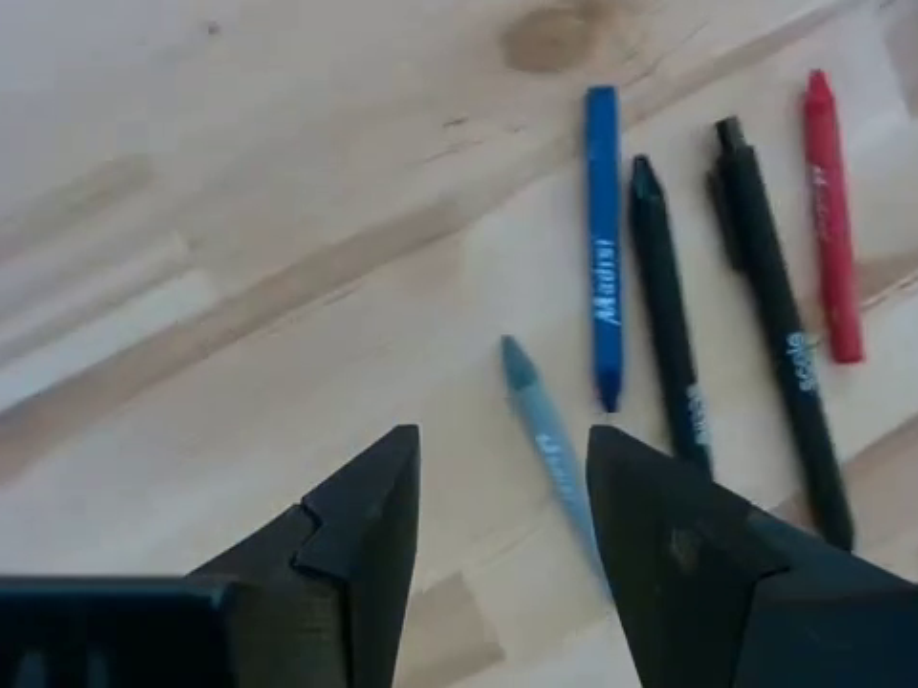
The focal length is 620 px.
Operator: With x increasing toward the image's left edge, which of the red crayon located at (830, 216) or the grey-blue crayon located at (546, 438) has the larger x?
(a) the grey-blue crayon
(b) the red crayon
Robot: (a)
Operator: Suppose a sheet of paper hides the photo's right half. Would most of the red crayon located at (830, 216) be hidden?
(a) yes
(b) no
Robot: (a)
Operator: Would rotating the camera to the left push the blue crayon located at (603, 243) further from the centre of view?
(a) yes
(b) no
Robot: (a)
